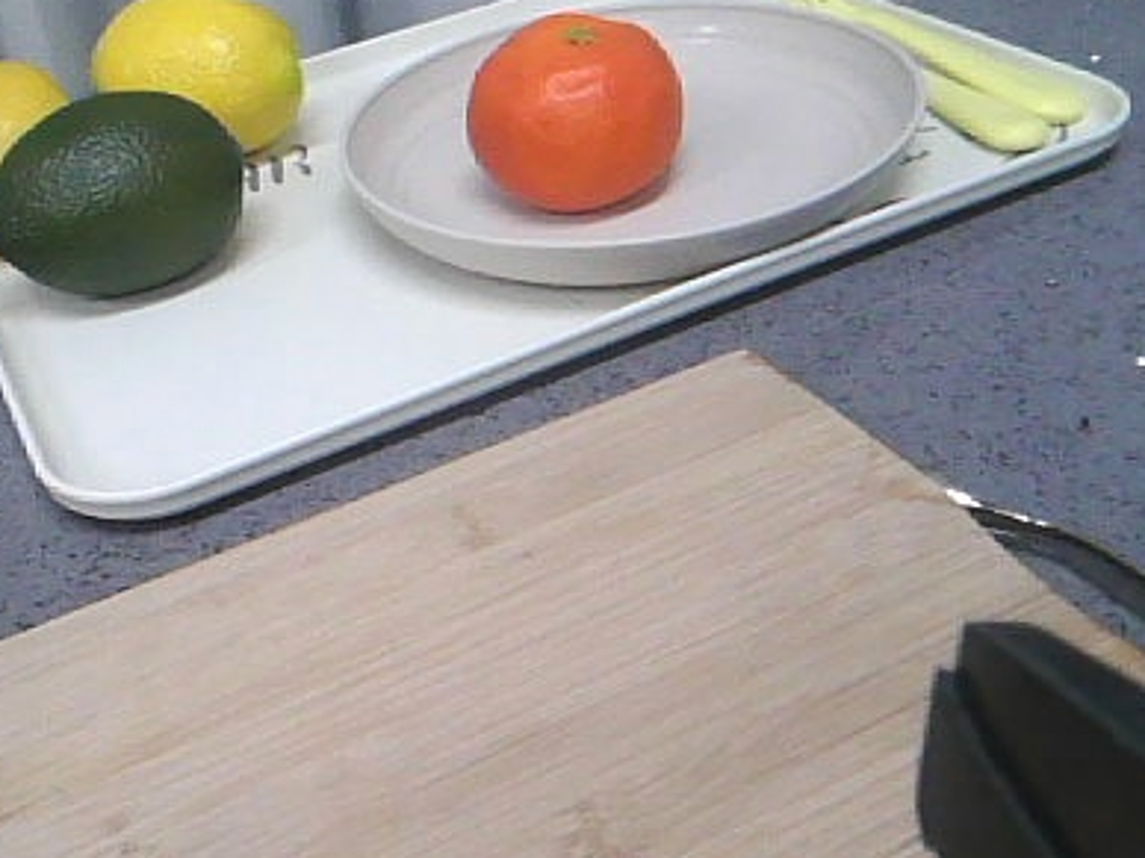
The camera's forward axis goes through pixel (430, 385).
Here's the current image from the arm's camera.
Input: position of the yellow lemon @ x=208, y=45 wrt camera, x right, y down, z forward, units mm?
Output: (-81, -124, 526)
